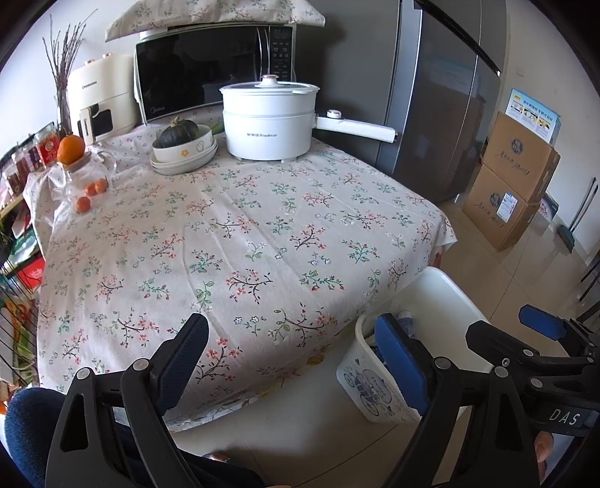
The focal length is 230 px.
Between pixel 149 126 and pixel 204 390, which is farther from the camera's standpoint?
pixel 149 126

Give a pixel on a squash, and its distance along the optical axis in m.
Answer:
(184, 137), 0.426 m

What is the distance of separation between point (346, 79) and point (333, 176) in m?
0.43

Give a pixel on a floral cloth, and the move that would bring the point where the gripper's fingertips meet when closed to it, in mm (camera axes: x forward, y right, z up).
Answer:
(244, 240), offset (197, -70, 53)

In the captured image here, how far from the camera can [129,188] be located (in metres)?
0.43

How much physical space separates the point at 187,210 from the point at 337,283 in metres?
0.29

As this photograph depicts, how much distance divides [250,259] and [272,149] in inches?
11.41

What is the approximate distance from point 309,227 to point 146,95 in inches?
21.65

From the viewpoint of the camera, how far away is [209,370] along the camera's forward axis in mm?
205

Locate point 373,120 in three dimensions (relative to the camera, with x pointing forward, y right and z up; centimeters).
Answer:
(58.4, 24.3, 40.4)

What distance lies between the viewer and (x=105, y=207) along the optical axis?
1.247 feet

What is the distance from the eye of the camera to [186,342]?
0.08m

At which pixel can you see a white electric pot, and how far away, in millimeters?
(270, 120), 417 millimeters

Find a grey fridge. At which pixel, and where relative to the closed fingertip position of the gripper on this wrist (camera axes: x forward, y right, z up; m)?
[443,94], offset (0.339, 0.465, 0.527)

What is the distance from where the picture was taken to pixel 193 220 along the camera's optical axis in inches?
14.13

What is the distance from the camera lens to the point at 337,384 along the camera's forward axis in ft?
1.53

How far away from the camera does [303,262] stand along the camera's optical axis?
0.995 feet

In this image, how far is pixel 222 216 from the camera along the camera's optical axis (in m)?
0.36

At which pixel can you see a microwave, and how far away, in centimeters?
(210, 71), 45.7 centimeters

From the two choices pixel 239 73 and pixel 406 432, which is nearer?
pixel 406 432

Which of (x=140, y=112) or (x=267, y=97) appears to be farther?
(x=140, y=112)

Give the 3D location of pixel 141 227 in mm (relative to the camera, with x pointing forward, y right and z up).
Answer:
(341, -267, 46)
